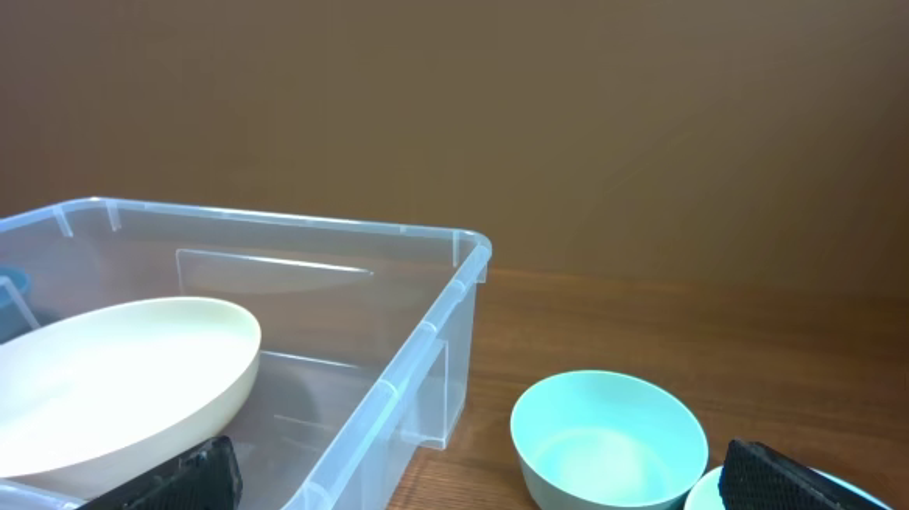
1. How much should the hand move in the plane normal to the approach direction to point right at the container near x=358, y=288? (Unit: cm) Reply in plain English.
To line the gripper up with the container near x=358, y=288 in its own frame, it should move 11.1 cm left and 10.5 cm down.
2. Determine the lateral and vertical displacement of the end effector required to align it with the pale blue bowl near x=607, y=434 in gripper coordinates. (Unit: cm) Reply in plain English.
It's 8.1 cm right and 18.2 cm down in the gripper's frame.
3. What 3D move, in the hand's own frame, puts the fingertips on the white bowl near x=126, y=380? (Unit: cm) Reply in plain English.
The fingertips will meet the white bowl near x=126, y=380 after a gripper-frame move of 28.2 cm left, 15.9 cm down and 24.2 cm forward.
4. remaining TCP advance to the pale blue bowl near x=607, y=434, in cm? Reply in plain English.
21.3 cm.
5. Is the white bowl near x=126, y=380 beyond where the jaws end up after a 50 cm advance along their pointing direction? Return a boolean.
False
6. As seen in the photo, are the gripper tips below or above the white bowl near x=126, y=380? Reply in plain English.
In the photo, the gripper tips are below the white bowl near x=126, y=380.
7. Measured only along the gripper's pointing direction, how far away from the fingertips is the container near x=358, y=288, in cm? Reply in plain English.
About 29.4 cm.
